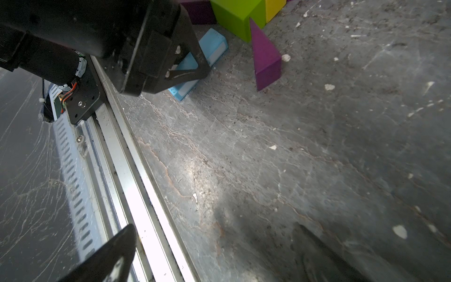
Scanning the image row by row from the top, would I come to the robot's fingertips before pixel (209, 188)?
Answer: No.
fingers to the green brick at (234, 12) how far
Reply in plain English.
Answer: The distance from the fingertips to the green brick at (234, 12) is 18.9 cm.
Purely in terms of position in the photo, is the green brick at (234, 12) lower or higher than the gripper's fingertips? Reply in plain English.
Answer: The green brick at (234, 12) is higher in the photo.
